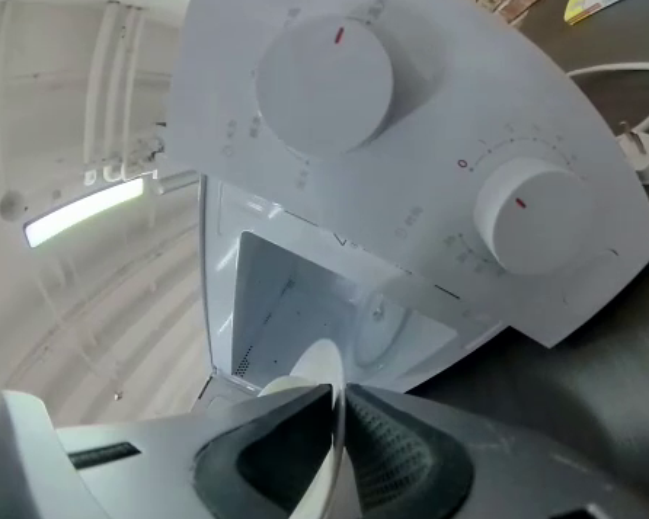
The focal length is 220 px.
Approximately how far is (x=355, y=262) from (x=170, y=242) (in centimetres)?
427.5

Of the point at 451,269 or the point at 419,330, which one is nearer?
the point at 451,269

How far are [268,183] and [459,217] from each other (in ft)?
0.254

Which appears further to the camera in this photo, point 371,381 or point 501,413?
point 371,381

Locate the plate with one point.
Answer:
(307, 372)

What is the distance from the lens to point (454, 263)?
0.088m

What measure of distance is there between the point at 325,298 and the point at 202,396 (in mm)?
320

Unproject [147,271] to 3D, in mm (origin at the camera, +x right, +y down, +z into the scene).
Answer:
(-2942, 142, 3141)

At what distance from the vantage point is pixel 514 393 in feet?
0.353

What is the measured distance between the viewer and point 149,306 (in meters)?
3.421

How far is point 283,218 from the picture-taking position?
12.9 centimetres

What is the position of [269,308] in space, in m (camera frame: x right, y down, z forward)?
(-0.111, 0.099, 0.430)

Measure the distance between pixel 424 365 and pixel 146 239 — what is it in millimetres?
3865

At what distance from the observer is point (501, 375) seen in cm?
12.6

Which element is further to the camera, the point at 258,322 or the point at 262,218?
the point at 258,322

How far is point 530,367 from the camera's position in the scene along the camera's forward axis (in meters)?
0.106

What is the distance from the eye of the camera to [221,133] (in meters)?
0.078

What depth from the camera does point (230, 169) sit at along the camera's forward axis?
9.0 centimetres
